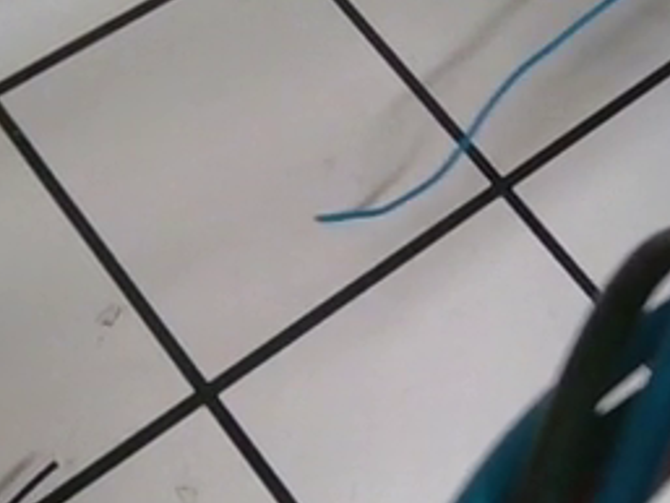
Along the camera's viewing axis, pixel (462, 149) is 28.9 cm out.
Pixel (504, 293) lies at a distance from pixel (564, 277) of about 1.8 cm.
Pixel (262, 69) and pixel (366, 173) are 4.2 cm apart.
The distance of pixel (522, 285) from pixel (467, 235) is about 1.9 cm.
From where the picture was taken, pixel (564, 277) is about 27.9 cm away.
From the viewpoint of this photo, pixel (504, 293) is 27.4 cm away.
Pixel (467, 235) has a depth from the camera of 27.9 cm.
